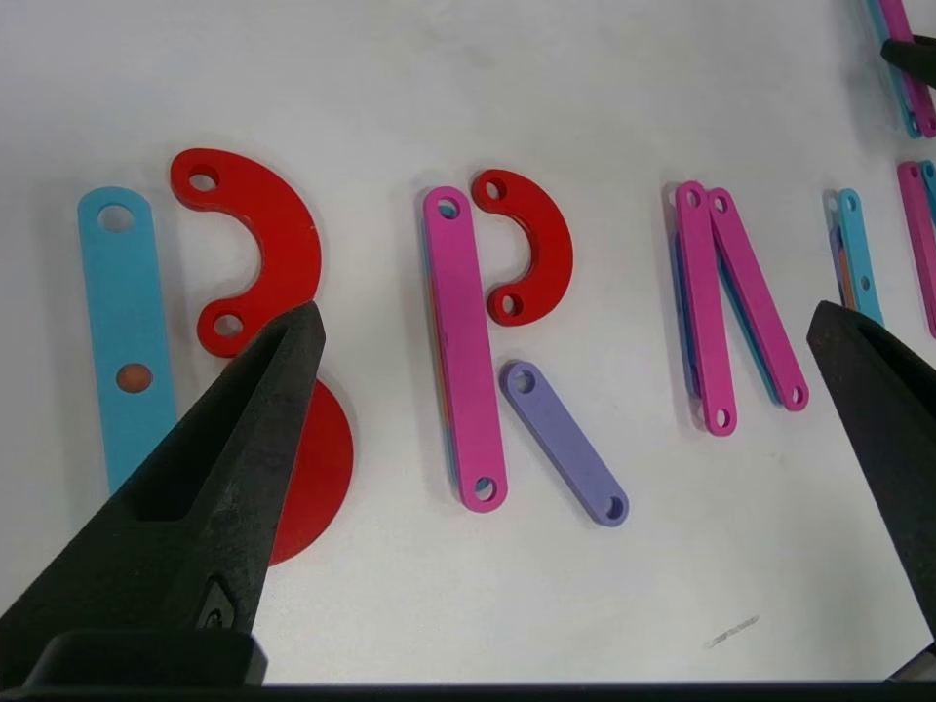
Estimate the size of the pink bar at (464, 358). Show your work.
Real size ≈ 13.0 cm
Opposite edges: (443, 187), (484, 511)
Size in the image = √((484 − 443)² + (511 − 187)²) = 327 px
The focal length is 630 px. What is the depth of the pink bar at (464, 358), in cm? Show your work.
Distance from the camera = focal length × real size / size in the image = 630 × 13.0 / 327 = 25.0 cm
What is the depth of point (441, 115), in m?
0.27
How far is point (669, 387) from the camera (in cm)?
31.5
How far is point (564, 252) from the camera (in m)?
0.28
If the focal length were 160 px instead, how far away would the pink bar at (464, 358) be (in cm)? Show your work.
Distance from the camera = focal length × real size / size in the image = 160 × 13.0 / 327 = 6.4 cm
